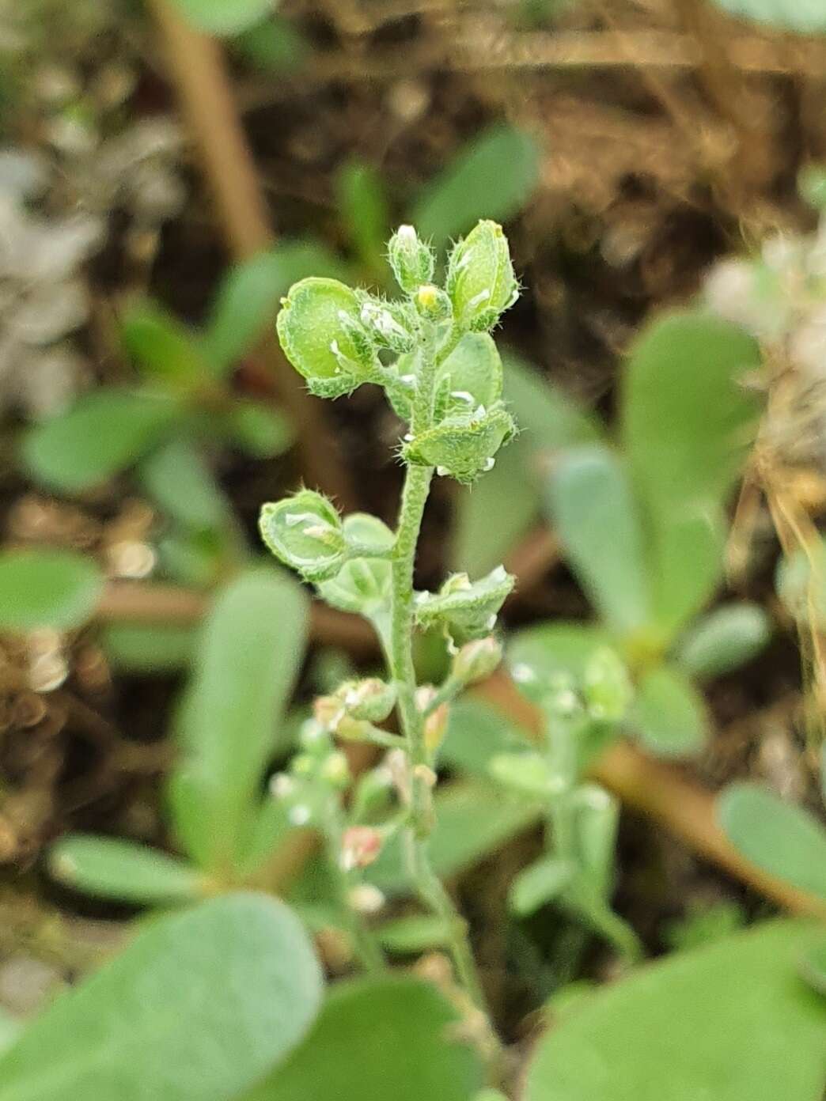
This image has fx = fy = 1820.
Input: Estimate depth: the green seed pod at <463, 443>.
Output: Roughly 5.9cm
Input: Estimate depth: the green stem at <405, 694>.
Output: Roughly 7.0cm
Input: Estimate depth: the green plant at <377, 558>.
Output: Roughly 6.6cm
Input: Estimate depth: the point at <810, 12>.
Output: Roughly 9.7cm
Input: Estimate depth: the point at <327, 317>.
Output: Roughly 6.2cm
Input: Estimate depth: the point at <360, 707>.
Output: Roughly 6.9cm
